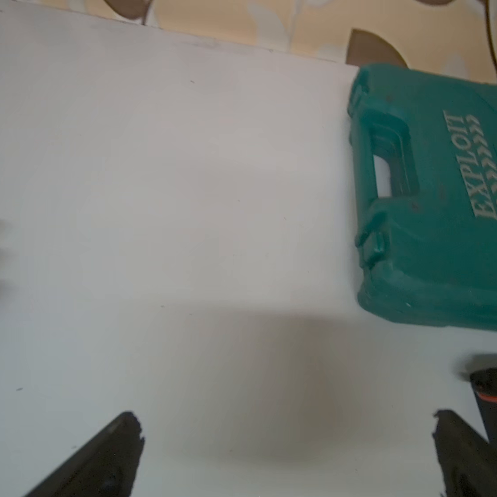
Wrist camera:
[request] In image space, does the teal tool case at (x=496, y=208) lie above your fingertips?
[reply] yes
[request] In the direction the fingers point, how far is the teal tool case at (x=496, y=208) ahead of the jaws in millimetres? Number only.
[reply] 161
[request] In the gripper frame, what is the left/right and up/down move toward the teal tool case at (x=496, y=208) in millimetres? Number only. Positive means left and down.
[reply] [-164, -21]
